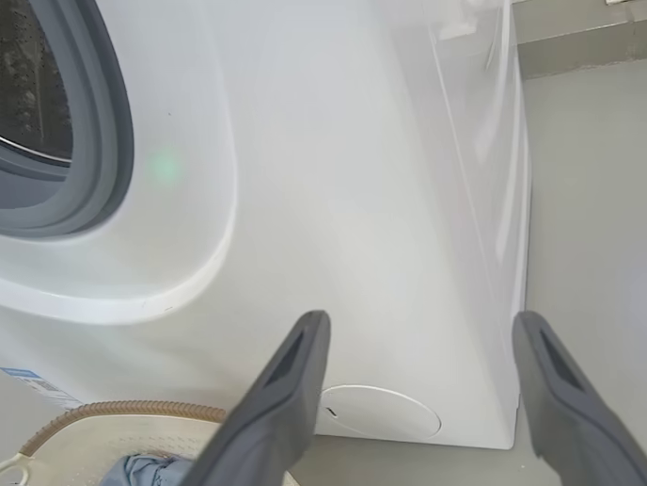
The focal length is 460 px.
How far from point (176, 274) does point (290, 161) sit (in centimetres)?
17.2

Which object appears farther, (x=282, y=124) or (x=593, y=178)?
(x=593, y=178)

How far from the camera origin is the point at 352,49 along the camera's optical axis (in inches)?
6.20

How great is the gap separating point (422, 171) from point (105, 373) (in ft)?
1.442

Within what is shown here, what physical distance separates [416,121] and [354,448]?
0.360 meters

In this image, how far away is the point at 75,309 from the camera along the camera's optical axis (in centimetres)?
40.8

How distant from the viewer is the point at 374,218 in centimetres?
21.2

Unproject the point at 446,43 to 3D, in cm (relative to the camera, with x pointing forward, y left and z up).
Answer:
(21.5, -5.9, 9.6)

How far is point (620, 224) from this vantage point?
19.21 inches

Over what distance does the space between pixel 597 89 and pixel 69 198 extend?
0.741 metres

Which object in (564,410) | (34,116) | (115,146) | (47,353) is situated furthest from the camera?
(47,353)

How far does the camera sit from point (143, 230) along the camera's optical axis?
1.045 ft

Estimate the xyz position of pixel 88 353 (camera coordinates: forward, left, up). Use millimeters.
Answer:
(476, 219, -106)

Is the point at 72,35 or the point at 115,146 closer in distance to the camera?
the point at 72,35

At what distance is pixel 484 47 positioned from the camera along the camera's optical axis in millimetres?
299

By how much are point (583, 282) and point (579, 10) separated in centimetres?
53.7

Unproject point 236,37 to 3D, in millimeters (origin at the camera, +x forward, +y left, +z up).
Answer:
(171, 30, 73)

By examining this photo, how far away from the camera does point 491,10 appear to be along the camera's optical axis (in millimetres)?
324

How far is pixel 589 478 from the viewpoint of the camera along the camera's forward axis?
59 millimetres

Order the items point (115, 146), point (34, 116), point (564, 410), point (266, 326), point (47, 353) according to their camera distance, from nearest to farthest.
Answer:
1. point (564, 410)
2. point (115, 146)
3. point (266, 326)
4. point (34, 116)
5. point (47, 353)

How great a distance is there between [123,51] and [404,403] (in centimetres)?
28.6

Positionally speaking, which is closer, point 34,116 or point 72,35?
point 72,35

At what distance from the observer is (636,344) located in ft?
1.272
